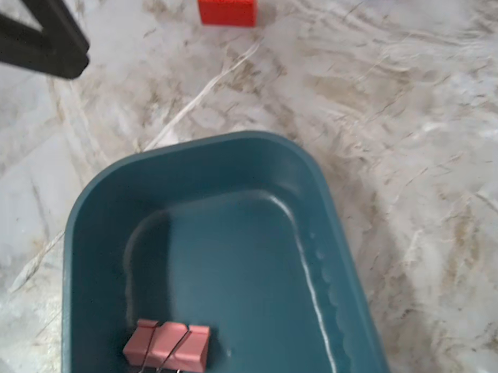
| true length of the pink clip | 5.3 centimetres |
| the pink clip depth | 23.8 centimetres |
